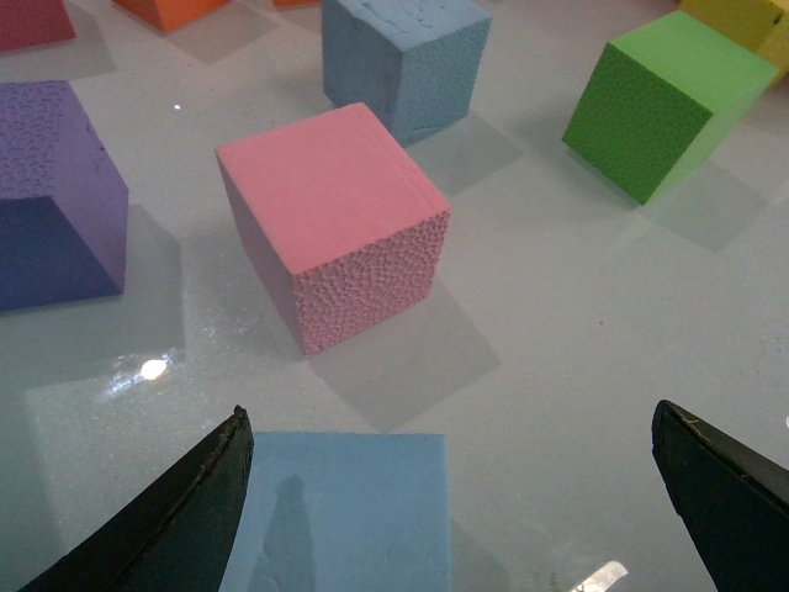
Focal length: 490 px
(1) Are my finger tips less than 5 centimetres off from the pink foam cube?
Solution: no
